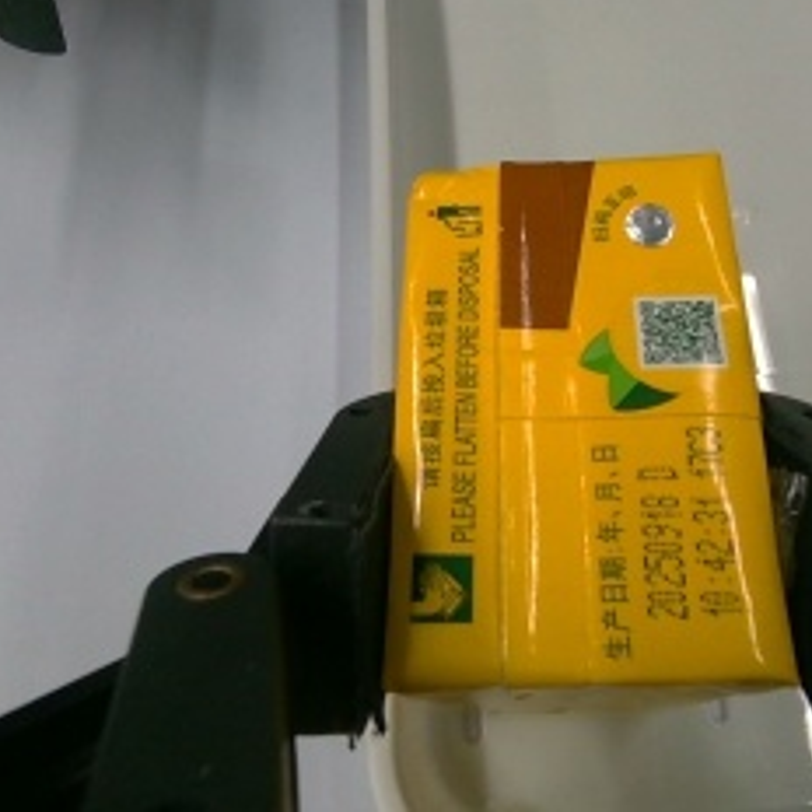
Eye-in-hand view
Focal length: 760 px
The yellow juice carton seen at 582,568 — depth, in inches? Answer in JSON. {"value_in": 3}
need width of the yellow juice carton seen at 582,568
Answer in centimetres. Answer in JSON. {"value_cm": 4}
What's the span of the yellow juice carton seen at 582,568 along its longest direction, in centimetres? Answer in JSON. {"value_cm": 6}
